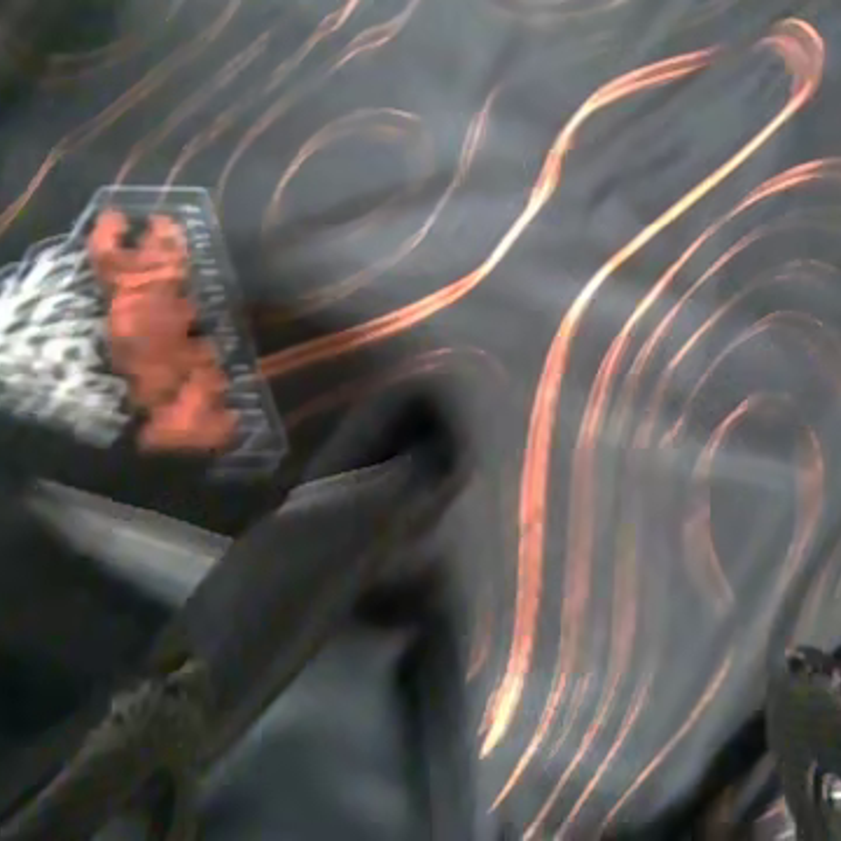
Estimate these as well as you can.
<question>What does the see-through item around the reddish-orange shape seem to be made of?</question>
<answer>It looks like clear plastic.</answer>
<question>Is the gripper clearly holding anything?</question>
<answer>It's too blurry to be sure whether the gripper is holding anything.</answer>
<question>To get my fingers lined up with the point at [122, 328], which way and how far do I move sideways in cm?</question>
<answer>left: 8.0</answer>
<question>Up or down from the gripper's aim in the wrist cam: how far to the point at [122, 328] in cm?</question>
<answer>up: 1.8</answer>
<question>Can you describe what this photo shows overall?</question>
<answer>A blurry close-up shows a dark grey surface covered in curving, glowing orange lines. On the left is a clear, box-like item with a reddish-orange shape in it, next to a patch of whitish texture. Dark parts, probably of the gripper, cross the lower left, and another dark object is at the lower right edge.</answer>
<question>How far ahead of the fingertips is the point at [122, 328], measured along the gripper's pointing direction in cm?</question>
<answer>8.7</answer>
